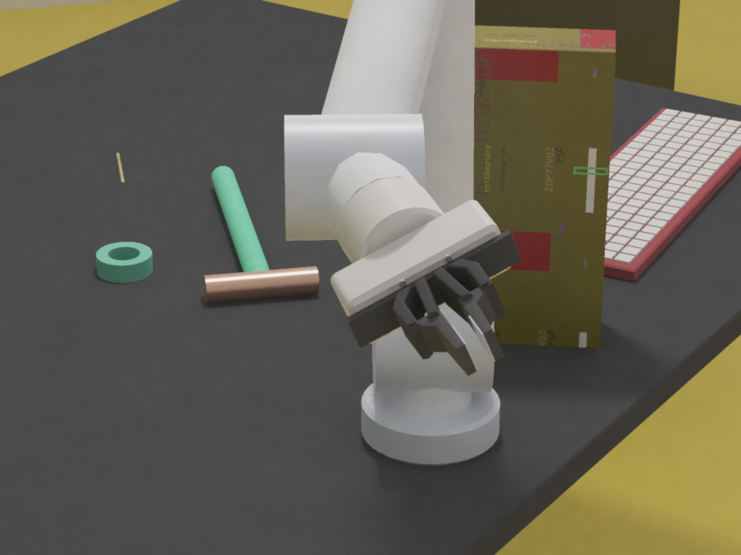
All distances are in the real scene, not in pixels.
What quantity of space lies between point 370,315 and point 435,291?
46 mm

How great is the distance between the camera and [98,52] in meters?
2.742

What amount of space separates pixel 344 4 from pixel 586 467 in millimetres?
3594

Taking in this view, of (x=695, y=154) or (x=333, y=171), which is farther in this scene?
(x=695, y=154)

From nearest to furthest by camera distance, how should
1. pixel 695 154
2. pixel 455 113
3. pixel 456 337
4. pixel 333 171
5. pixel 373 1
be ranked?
pixel 456 337 → pixel 333 171 → pixel 373 1 → pixel 455 113 → pixel 695 154

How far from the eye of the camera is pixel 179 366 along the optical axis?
6.492ft

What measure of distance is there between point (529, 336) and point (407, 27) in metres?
0.494

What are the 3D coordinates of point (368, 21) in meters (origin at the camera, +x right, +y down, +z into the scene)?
(-0.001, -0.190, 1.602)

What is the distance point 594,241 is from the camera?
1966 mm

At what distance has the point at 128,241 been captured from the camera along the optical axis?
7.300 ft

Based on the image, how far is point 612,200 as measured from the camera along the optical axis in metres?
2.282

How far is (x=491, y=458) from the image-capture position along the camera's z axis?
1832 millimetres

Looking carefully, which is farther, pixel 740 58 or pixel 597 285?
pixel 740 58

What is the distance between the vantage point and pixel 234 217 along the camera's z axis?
2.222 meters

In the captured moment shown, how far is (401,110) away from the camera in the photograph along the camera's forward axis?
1561 mm

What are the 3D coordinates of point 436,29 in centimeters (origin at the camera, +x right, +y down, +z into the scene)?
(5.0, -18.7, 163.1)

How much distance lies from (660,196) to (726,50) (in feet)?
9.321
